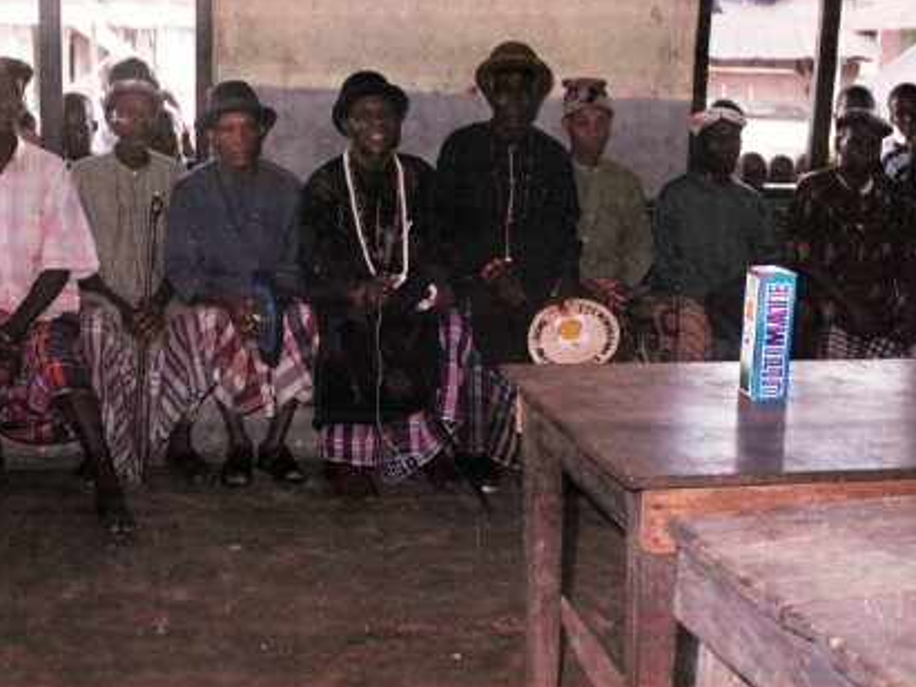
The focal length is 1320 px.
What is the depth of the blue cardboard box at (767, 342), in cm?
312.3
